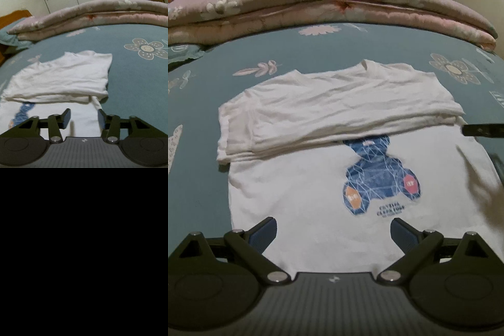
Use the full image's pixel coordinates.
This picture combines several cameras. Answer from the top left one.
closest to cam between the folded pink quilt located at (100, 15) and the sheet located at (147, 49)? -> The sheet is closer.
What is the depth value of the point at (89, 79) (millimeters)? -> Close to 205 mm.
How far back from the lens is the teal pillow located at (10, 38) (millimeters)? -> About 703 mm.
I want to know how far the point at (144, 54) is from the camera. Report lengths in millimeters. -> It's 257 mm away.
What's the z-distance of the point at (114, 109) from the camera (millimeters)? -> Approximately 166 mm.
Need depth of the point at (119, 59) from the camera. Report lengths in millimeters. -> Its depth is about 268 mm.
